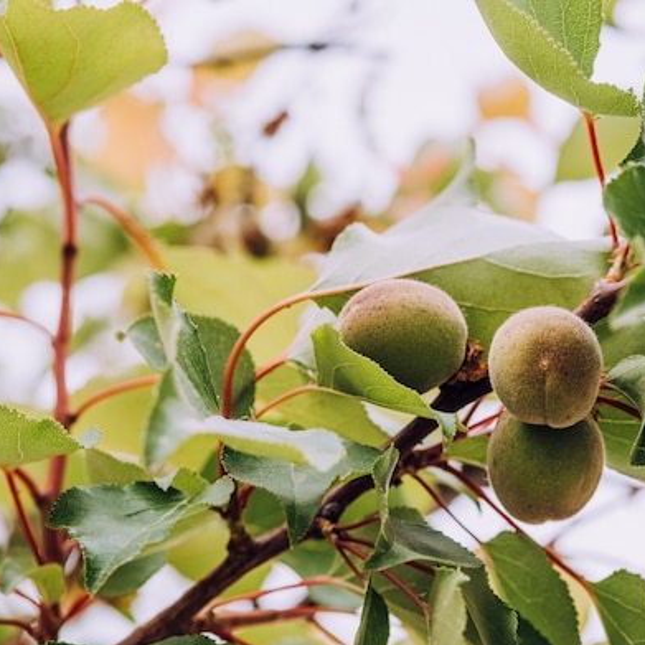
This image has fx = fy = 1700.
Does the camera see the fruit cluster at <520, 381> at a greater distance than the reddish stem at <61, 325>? Nope.
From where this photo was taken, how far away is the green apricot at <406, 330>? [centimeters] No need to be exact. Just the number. 41
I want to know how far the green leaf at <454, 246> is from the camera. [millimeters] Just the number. 455
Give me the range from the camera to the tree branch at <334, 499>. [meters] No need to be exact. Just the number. 0.43
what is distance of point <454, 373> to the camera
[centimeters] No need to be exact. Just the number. 42
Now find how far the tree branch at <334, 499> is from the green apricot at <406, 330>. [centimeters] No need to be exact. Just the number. 5
